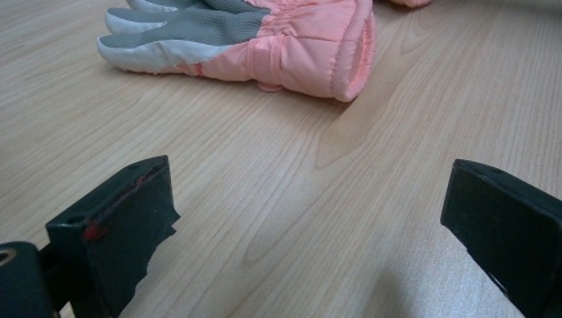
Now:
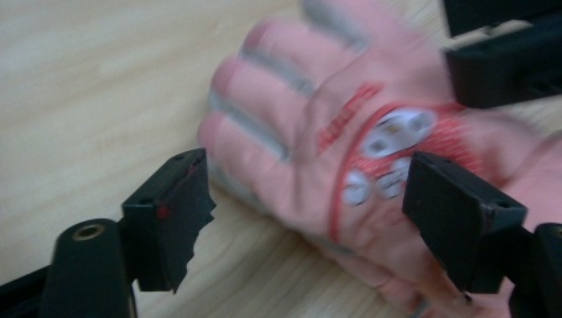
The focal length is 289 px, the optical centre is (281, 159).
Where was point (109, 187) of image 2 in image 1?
[38, 95]
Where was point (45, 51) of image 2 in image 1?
out of view
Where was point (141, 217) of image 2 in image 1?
on the gripper
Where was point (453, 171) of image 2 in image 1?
on the gripper
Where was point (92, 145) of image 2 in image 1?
[22, 80]
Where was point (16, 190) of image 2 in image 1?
out of view
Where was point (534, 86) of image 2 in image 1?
moved
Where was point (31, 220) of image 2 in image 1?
out of view
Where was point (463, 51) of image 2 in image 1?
moved
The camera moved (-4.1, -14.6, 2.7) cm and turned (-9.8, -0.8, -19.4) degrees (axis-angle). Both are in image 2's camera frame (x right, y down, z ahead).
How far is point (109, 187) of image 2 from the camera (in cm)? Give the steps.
In image 1: (38, 95)
Lens distortion: small
Without the rotation = (38, 95) rotated by (9.8, 0.8, 19.4) degrees = (72, -42)
Shift in y = -42 - 187 = -229 px
Pixels from centre = -42 - 159 = -201 px
Depth = (focal length * move down - pixels from centre * move ahead) / shift = (289 * (-14.6) - (-201) * 2.7) / (-229) = (-4219.4 - (-542.7)) / (-229) = -3676.7 / (-229) = 16.1 cm
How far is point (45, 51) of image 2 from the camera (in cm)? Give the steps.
In image 1: out of view, so can't triangulate
Estimated depth ~ 20.2 cm
